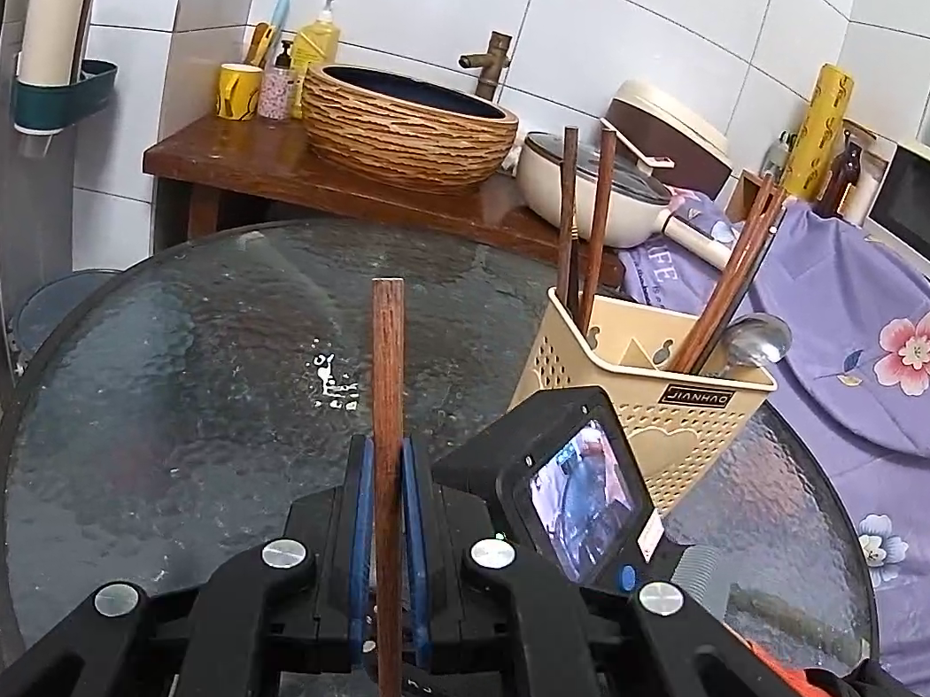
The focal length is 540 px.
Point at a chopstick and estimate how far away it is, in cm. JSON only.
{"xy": [585, 310], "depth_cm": 27.9}
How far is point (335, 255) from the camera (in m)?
0.602
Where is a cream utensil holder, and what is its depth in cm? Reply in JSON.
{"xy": [679, 422], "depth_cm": 25.5}
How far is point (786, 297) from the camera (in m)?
0.806
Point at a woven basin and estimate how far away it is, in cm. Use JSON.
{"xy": [399, 130], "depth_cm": 76.8}
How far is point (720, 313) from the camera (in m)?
0.299
